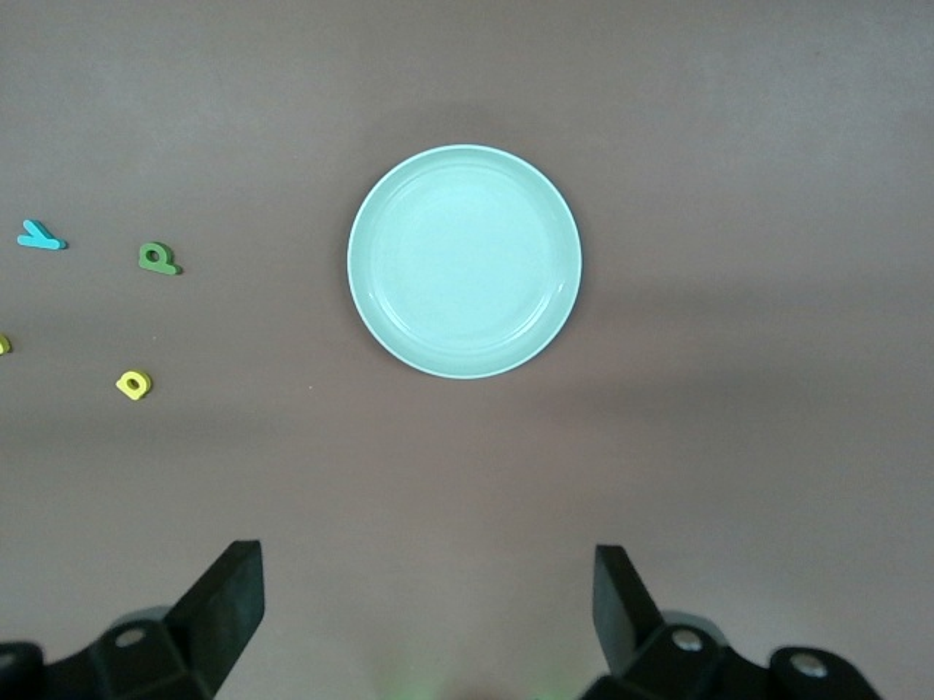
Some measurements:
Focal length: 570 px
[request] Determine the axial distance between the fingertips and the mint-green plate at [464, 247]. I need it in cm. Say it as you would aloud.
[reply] thirty-five centimetres
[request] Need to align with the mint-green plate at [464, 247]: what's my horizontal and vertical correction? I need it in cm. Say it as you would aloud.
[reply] one centimetre right, then eleven centimetres up
